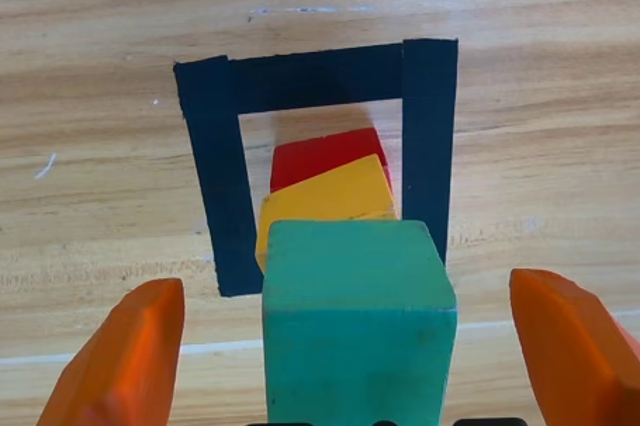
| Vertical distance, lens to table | 21 cm |
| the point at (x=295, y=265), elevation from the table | 11 cm |
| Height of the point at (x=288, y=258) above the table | 10 cm |
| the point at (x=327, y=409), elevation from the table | 12 cm |
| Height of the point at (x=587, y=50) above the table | 0 cm |
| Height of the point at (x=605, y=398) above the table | 14 cm |
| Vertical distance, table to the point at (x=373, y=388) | 12 cm |
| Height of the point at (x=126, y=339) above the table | 12 cm |
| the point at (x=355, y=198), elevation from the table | 7 cm |
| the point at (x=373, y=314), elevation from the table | 12 cm |
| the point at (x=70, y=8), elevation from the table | 0 cm |
